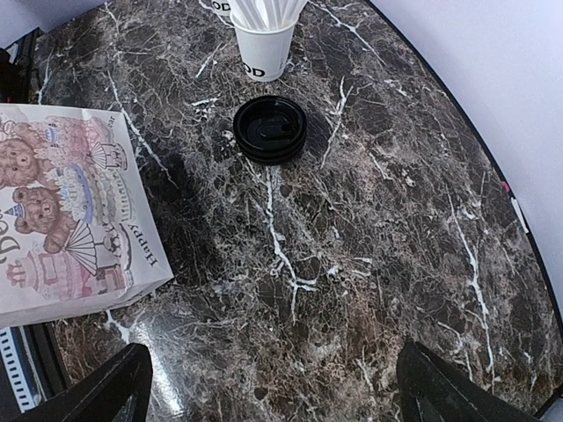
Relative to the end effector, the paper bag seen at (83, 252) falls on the left.
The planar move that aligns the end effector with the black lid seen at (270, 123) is five millimetres left and twenty-eight millimetres up.
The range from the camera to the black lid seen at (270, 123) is three hundred seventy-two millimetres.
